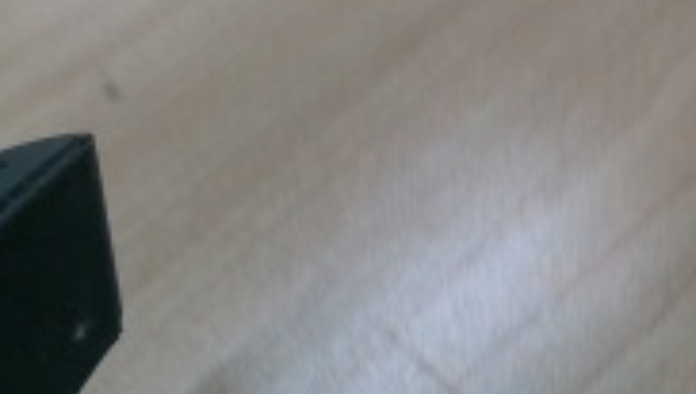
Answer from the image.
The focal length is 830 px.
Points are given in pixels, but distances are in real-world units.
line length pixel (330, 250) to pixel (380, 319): 1.5 cm
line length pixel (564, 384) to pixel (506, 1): 7.7 cm
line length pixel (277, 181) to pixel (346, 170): 1.2 cm
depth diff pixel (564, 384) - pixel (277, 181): -2.2 cm
